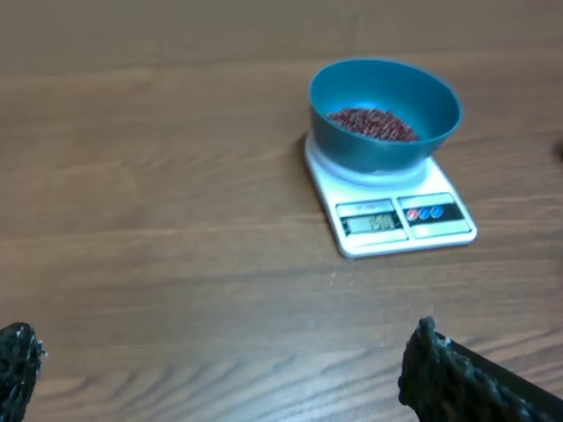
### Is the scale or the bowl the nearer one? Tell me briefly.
Closer: the scale

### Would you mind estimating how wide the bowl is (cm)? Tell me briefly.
Close to 16.2 cm.

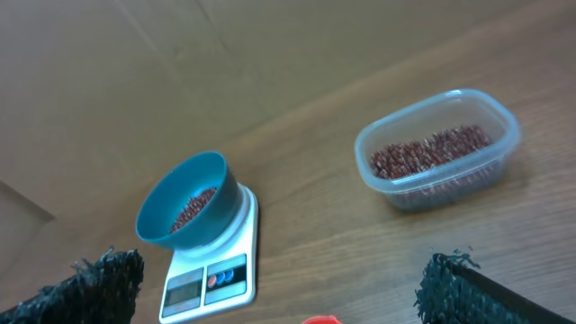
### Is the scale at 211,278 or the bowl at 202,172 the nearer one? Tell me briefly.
Closer: the scale

